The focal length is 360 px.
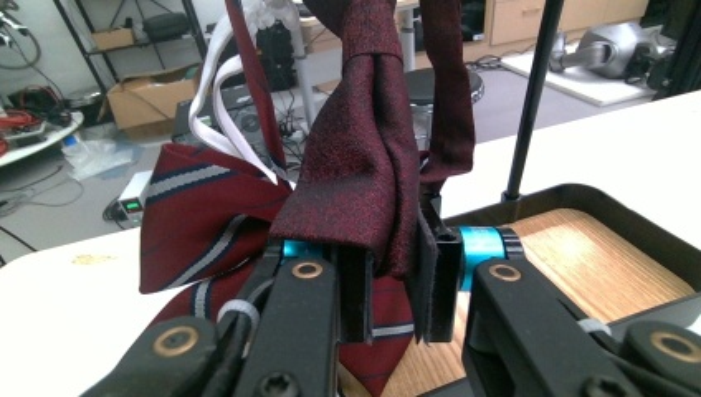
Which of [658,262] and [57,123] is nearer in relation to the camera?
[658,262]

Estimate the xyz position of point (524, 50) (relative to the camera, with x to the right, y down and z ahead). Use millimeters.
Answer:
(1284, -1074, 2607)

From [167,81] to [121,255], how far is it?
84.95 inches

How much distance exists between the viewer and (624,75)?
1900 mm

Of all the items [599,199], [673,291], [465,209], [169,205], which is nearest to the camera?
[169,205]

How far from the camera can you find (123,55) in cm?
244.4

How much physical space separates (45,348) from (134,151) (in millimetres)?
2114

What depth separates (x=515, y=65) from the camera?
2350 mm

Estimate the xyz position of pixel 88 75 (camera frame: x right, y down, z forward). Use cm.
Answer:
(-178.8, -83.3, 242.9)

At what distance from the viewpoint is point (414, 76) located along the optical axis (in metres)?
1.233

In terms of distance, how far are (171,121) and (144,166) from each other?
1.177ft

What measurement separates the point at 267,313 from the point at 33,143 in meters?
2.537

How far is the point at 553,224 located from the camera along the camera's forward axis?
24.0cm

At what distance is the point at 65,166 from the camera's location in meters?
1.968

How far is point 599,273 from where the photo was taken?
0.205 m

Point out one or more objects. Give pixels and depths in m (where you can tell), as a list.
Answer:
- dark red tie (364, 157)
- wooden tray (581, 248): 0.221 m
- striped tie (199, 217)

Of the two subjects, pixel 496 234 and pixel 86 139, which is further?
pixel 86 139

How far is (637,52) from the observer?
183.7 cm
